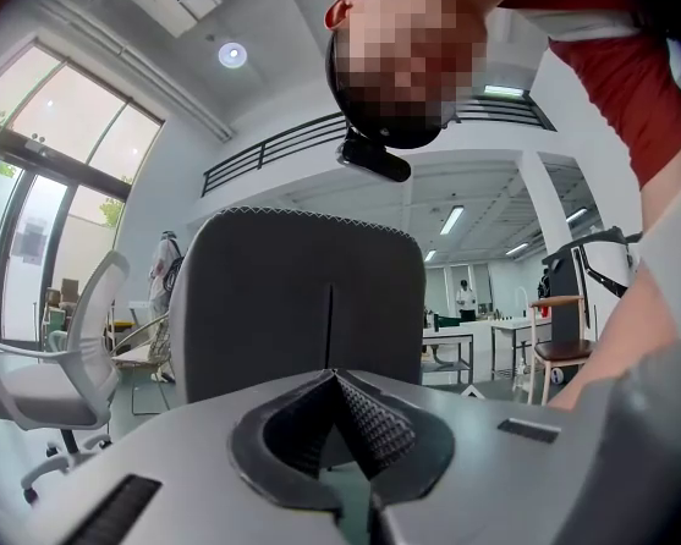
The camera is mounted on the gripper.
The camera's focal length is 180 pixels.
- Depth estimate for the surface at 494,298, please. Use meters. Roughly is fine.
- In this image, the depth of the surface at 494,298 is roughly 5.5m.
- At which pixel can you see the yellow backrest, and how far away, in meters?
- This photo doesn't show any yellow backrest.
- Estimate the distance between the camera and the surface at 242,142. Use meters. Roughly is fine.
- The estimated depth of the surface at 242,142 from the camera is 3.3m.
